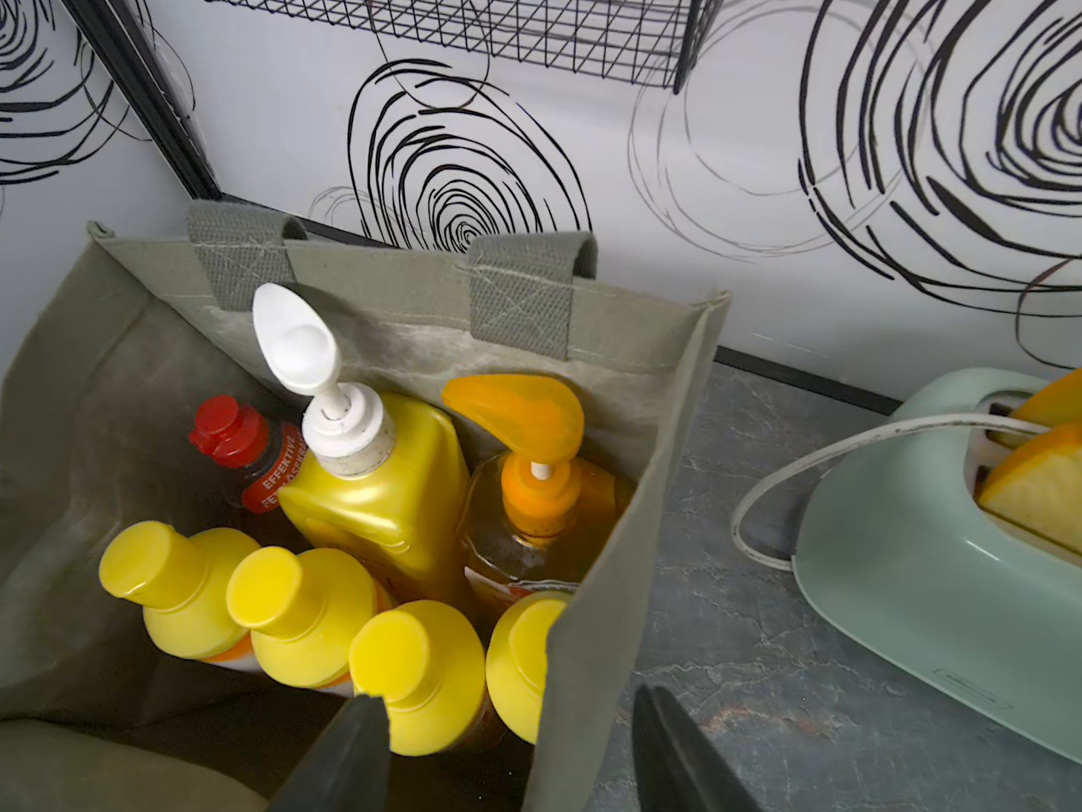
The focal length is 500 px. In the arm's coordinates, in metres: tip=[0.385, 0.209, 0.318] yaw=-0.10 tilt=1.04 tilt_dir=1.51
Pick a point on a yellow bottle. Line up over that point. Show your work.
Yellow bottle: at (169, 571)
Going straight down, the gripper lands at: (530, 744)
Gap right in the picture ≈ -0.138 m
Gap up in the picture ≈ 0.052 m
Picture right, in the arm's axes = (cos(yaw), sin(yaw)) = (cos(-0.10), sin(-0.10)) = (0.995, -0.100)
Picture up, in the arm's axes = (-sin(yaw), cos(yaw)) = (0.100, 0.995)
Move = gap right × picture right + gap up × picture up = -0.138 × (0.995, -0.100) + 0.052 × (0.100, 0.995) = (-0.132, 0.066) m
New position = tip + move = (0.385, 0.209) + (-0.132, 0.066) = (0.253, 0.275) m
Length of the move = √((-0.132)² + 0.066²) = 0.148 m
Lined up already (within 0.02 m)? 0.148 ≥ 0.02, so no
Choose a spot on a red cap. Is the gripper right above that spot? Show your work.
Red cap: at (233, 432)
Going straight down, the gripper lands at: (530, 744)
Gap right in the picture ≈ -0.142 m
Gap up in the picture ≈ 0.121 m
Picture right, in the arm's axes = (cos(yaw), sin(yaw)) = (cos(-0.10), sin(-0.10)) = (0.995, -0.100)
Picture up, in the arm's axes = (-sin(yaw), cos(yaw)) = (0.100, 0.995)
Move = gap right × picture right + gap up × picture up = -0.142 × (0.995, -0.100) + 0.121 × (0.100, 0.995) = (-0.129, 0.135) m
New position = tip + move = (0.385, 0.209) + (-0.129, 0.135) = (0.256, 0.344) m
Length of the move = √((-0.129)² + 0.135²) = 0.187 m
Lined up (within 0.02 m)? 0.187 ≥ 0.02, so no
